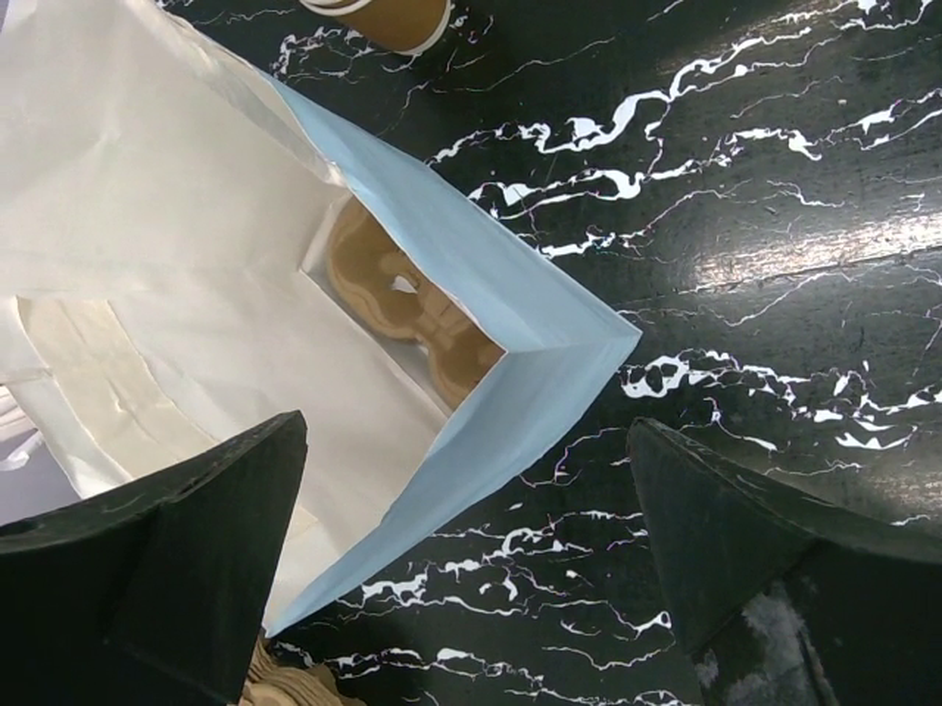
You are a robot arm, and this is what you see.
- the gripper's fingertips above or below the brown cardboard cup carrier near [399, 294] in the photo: below
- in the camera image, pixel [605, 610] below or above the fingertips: below
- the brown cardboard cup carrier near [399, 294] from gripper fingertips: 28.6cm
